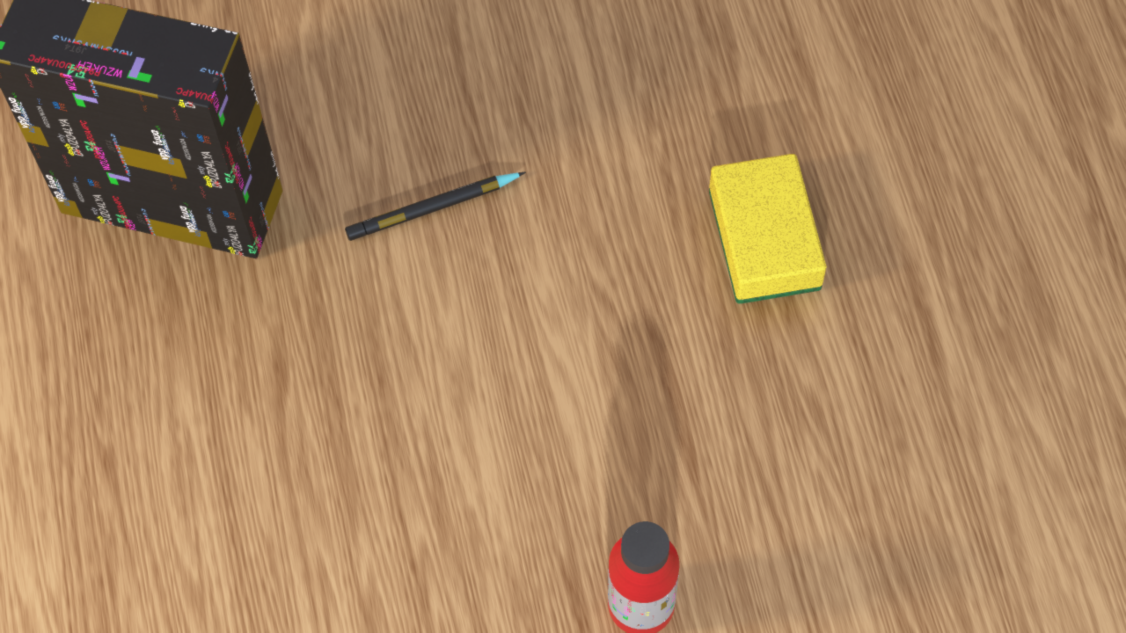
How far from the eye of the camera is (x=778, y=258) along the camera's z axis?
1.413 metres

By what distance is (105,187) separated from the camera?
1418 mm

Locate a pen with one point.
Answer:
[428, 206]

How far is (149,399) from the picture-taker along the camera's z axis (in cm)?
140.9

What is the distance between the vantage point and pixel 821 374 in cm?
141.1

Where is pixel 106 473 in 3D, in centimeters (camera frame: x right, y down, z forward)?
(-31.7, 10.9, 138.4)

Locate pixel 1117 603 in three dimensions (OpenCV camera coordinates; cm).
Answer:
(37.1, 19.2, 133.2)

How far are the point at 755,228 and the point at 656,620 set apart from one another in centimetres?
29.9

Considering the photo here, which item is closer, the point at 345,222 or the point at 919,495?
the point at 919,495

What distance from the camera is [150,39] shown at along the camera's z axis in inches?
51.07

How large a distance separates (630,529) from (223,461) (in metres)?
0.317

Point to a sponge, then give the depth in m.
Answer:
[766,229], 1.424 m

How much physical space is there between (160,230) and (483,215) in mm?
236

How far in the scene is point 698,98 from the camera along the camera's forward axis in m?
1.515

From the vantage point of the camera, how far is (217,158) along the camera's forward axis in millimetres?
1333

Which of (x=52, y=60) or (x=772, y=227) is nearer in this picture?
(x=52, y=60)

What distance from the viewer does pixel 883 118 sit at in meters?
1.505

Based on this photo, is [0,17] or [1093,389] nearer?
[1093,389]

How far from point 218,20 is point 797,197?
47.5 centimetres
